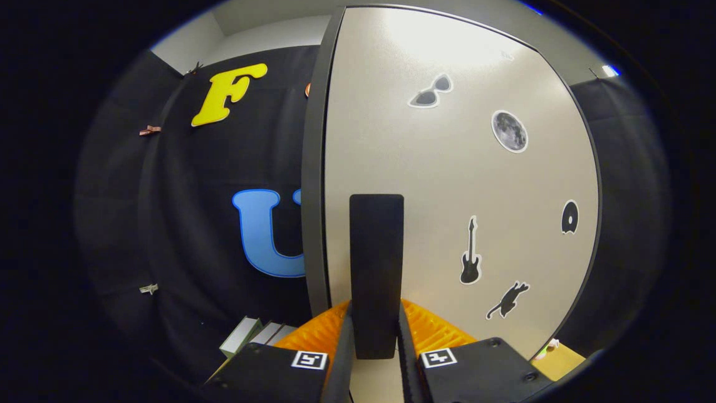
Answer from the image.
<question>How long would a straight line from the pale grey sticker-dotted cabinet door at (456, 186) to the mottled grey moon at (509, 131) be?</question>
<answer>Approximately 3.4 inches.</answer>
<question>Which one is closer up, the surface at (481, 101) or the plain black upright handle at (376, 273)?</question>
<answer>The plain black upright handle at (376, 273).</answer>
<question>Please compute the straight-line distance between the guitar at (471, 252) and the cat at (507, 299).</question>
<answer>Approximately 3.2 inches.</answer>
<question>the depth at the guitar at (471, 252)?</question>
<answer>Approximately 5.6 inches.</answer>
